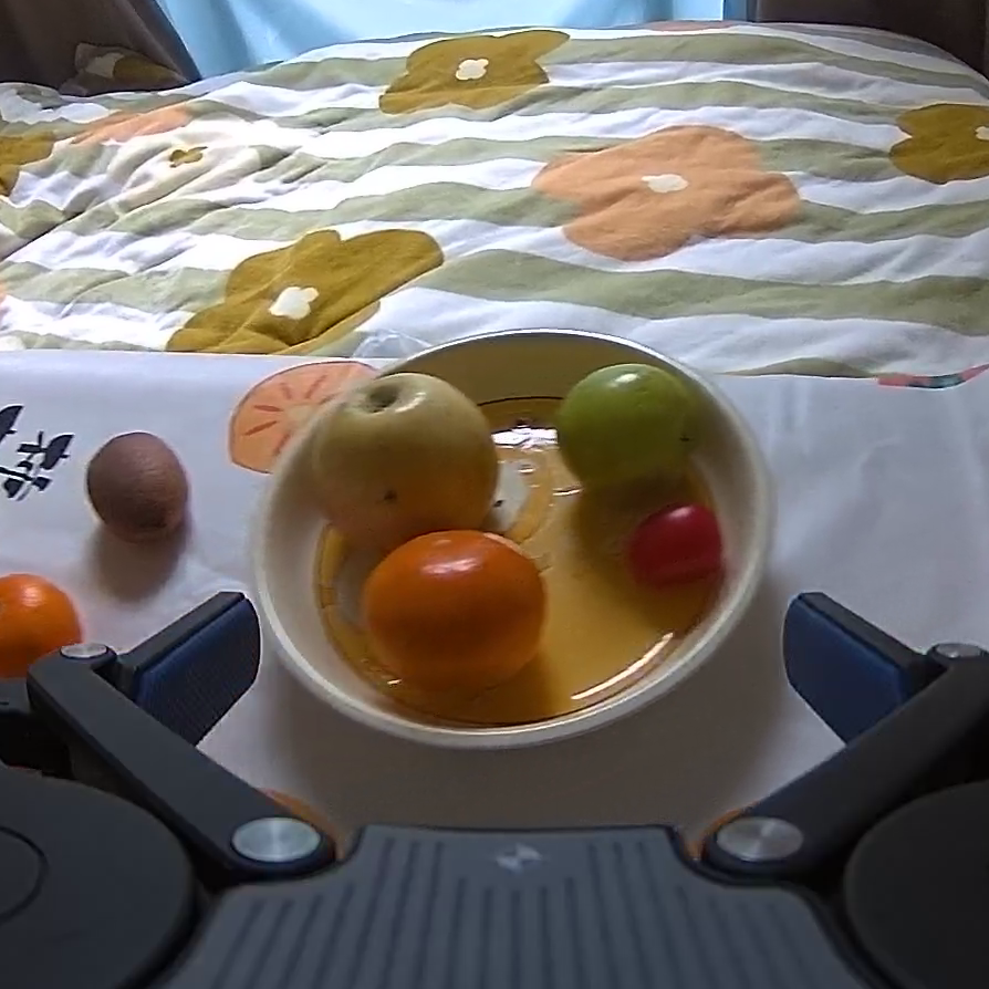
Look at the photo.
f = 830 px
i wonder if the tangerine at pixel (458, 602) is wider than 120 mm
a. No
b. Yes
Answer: a.
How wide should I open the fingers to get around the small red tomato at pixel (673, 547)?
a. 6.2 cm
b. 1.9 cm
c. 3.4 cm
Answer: c.
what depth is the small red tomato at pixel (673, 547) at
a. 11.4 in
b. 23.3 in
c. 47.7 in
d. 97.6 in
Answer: a.
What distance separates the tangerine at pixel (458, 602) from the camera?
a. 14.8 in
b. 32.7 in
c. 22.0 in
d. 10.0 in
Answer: d.
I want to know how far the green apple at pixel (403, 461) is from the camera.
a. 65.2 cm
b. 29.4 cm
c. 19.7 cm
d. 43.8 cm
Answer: b.
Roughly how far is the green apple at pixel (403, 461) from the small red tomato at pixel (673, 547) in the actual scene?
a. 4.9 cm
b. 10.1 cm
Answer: b.
